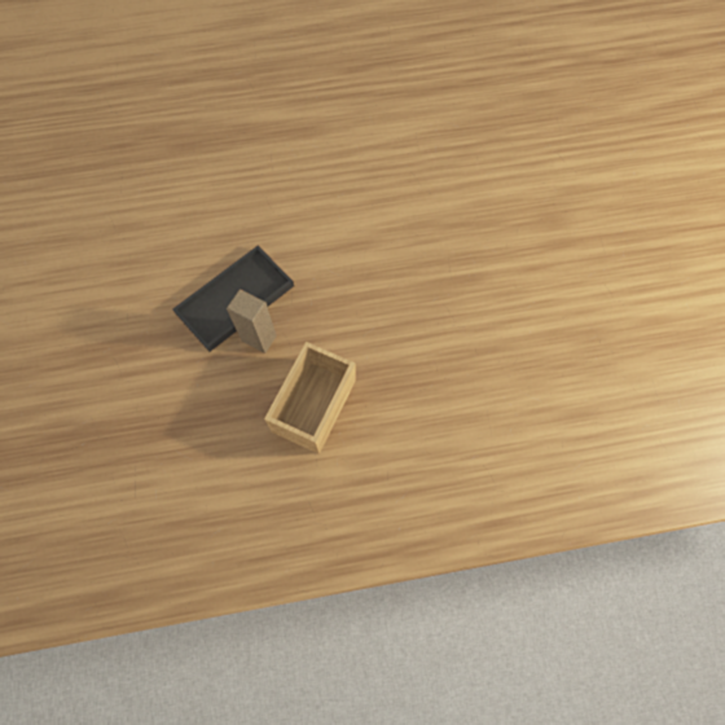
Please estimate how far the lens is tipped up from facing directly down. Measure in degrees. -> Approx. 21 degrees
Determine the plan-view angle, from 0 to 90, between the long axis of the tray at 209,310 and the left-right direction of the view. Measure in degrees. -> Approx. 42 degrees
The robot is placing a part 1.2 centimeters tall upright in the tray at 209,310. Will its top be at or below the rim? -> No
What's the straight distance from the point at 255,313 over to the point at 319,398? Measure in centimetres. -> Approx. 10.0 centimeters
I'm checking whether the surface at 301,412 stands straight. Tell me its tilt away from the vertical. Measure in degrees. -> Approx. 90 degrees
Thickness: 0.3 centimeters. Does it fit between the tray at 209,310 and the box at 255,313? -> Yes
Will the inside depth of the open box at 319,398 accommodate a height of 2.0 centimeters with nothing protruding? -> Yes
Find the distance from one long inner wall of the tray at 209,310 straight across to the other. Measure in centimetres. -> Approx. 4.8 centimeters
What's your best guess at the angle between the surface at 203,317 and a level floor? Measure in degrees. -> Approx. 0 degrees
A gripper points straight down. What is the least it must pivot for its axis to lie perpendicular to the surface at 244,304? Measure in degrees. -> Approx. 0 degrees
